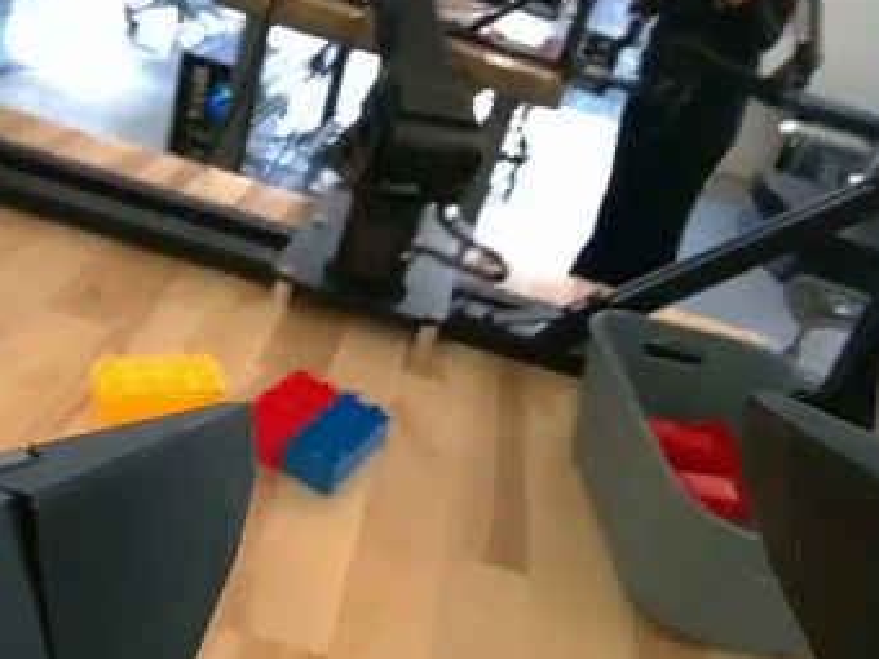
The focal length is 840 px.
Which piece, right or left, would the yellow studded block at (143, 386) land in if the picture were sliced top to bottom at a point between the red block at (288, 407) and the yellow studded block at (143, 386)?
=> left
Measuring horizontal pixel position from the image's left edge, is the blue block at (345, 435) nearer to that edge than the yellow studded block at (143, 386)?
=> no
